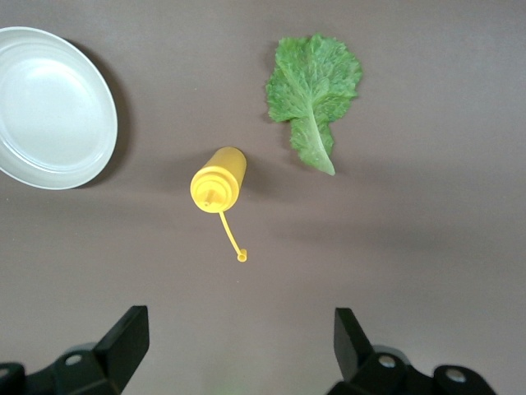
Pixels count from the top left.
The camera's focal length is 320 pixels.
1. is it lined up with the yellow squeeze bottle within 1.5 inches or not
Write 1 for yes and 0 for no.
0
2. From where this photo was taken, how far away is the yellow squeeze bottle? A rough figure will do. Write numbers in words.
twelve inches
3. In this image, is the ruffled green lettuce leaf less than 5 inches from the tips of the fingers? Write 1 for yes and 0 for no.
0
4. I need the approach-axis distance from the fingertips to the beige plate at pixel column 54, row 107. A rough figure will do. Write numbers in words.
eleven inches
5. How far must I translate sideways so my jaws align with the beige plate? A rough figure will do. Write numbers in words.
ten inches to the left
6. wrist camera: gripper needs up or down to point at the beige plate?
up
